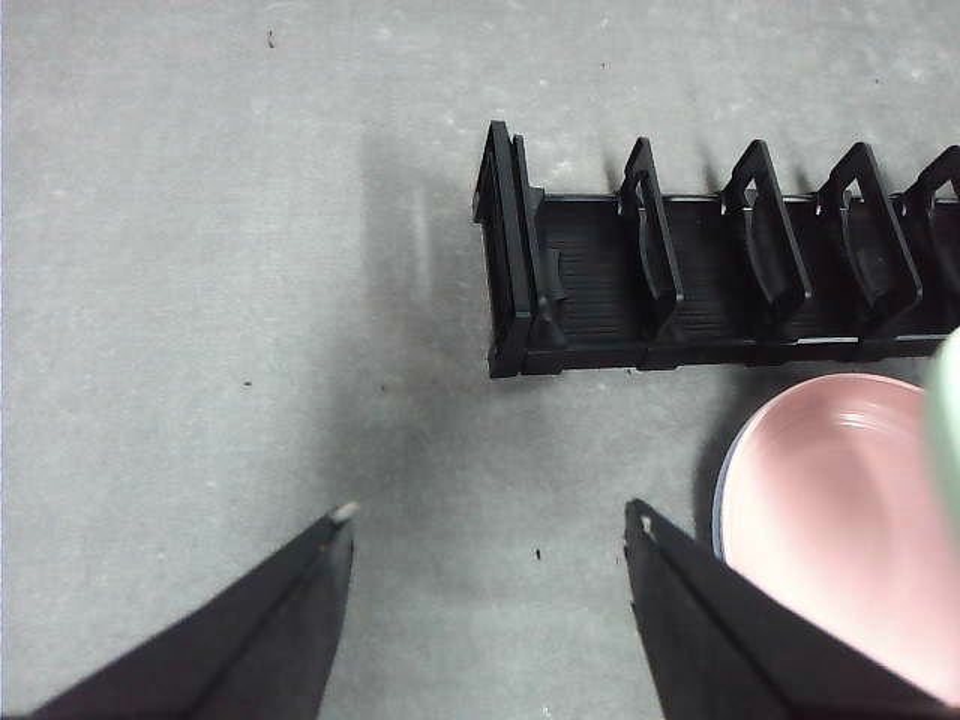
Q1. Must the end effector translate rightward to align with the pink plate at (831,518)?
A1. Yes

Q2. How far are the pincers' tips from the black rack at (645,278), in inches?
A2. 11.8 inches

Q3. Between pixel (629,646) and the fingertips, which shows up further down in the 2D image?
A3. Pixel (629,646)

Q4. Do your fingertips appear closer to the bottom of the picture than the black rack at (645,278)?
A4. Yes

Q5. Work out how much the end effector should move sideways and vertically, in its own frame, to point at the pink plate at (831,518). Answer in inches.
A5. 7.5 inches to the right / 5.8 inches down

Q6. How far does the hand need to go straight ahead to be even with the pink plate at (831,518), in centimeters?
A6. 22.7 centimeters

